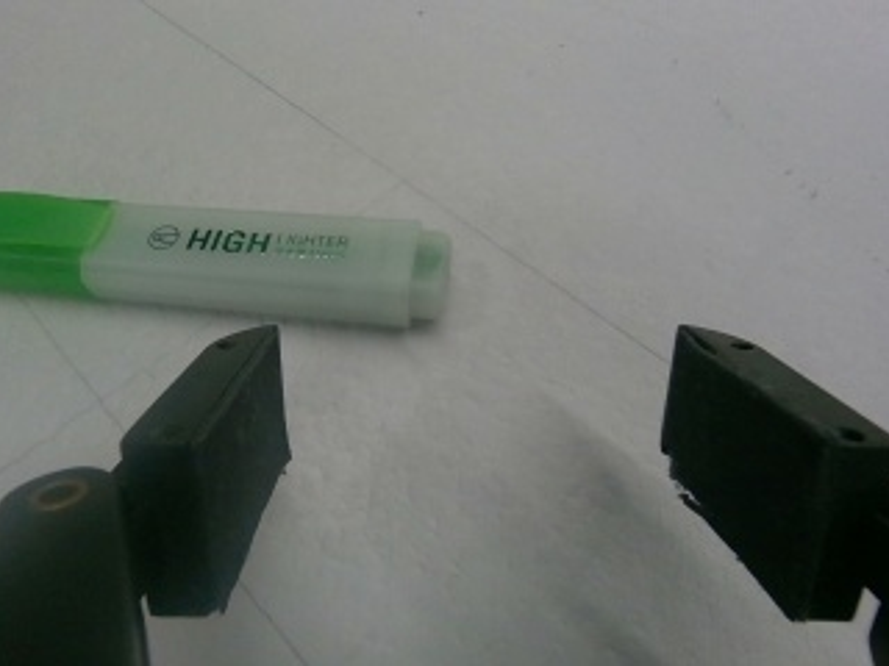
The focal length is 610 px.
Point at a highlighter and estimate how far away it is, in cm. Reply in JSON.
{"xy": [195, 259], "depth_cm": 13.6}
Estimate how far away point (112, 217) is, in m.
0.142
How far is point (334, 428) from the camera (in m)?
0.129
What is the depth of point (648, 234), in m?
0.156
